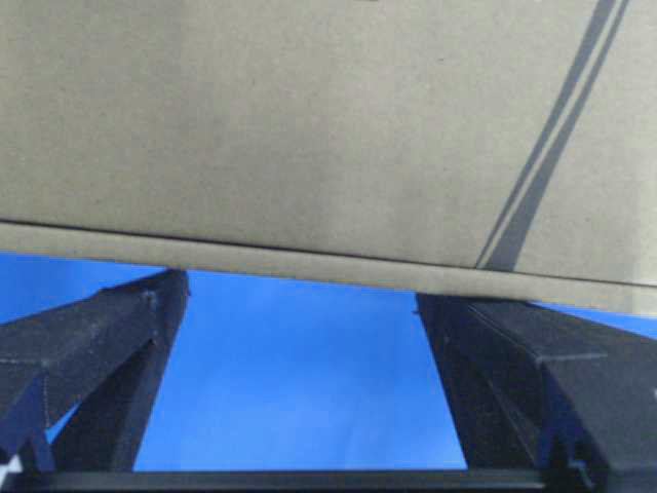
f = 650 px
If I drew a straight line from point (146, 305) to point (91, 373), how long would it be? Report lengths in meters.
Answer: 0.026
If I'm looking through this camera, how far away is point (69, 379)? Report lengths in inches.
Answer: 4.0
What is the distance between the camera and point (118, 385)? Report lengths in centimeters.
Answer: 13.5
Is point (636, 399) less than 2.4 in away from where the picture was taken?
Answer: No
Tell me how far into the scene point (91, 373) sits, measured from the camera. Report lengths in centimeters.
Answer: 10.9
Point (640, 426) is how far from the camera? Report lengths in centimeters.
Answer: 8.8
